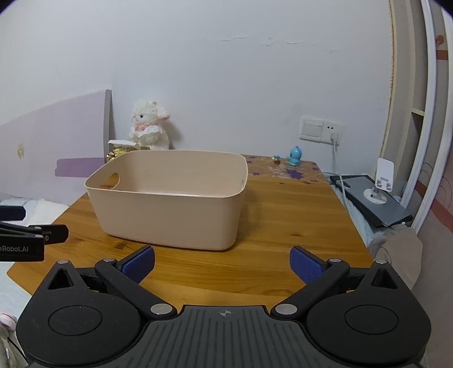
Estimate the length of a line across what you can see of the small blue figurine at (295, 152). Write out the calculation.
True span ≈ 7.4 cm
Opposite edges: (292, 165), (297, 145)
Span in pixels = √((297 − 292)² + (165 − 145)²) = 21 px
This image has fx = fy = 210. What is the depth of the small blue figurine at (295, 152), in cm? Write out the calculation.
Depth = focal length × true span ÷ span in pixels = 210 × 7.4 ÷ 21 = 74.0 cm
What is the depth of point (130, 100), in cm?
75.2
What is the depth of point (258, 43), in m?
0.605
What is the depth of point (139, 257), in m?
0.106
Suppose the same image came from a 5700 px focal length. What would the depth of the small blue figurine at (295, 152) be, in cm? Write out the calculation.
Depth = focal length × true span ÷ span in pixels = 5700 × 7.4 ÷ 21 = 2008.6 cm
